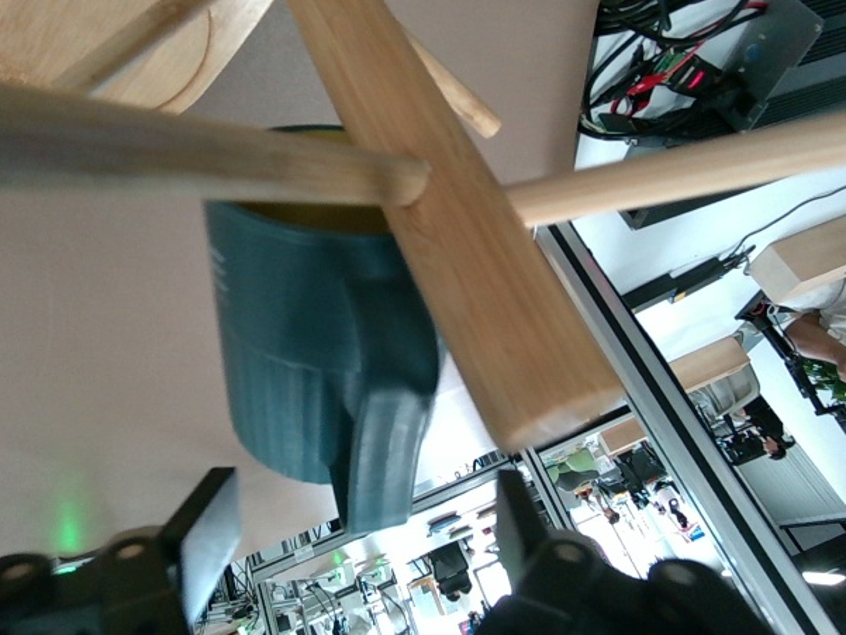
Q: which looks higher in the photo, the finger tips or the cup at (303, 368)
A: the cup at (303, 368)
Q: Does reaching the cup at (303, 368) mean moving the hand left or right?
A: left
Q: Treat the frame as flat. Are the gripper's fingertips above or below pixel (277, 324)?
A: below
